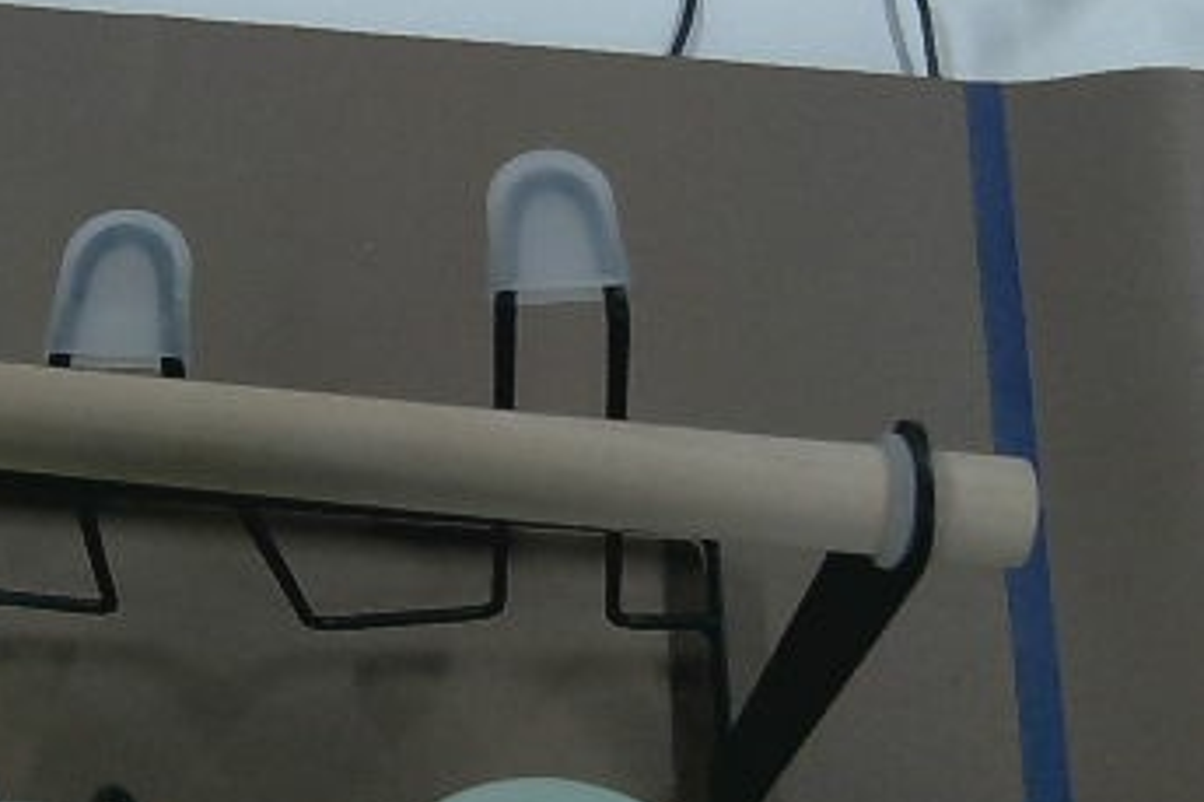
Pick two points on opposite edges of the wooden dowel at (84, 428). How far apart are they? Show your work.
Actual span ≈ 1.3 cm
Endpoints: (80, 474), (90, 377)
Span in pixels = √((90 - 80)² + (474 - 377)²) = 98 px
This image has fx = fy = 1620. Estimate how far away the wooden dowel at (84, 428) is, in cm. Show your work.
Depth = focal length · actual span / span in pixels = 1620 · 1.3 / 98 = 21.5 cm
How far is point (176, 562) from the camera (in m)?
0.39
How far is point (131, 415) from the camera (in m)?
0.20
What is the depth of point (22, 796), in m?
0.36
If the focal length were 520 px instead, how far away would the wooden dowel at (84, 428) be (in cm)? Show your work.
Depth = focal length · actual span / span in pixels = 520 · 1.3 / 98 = 6.9 cm
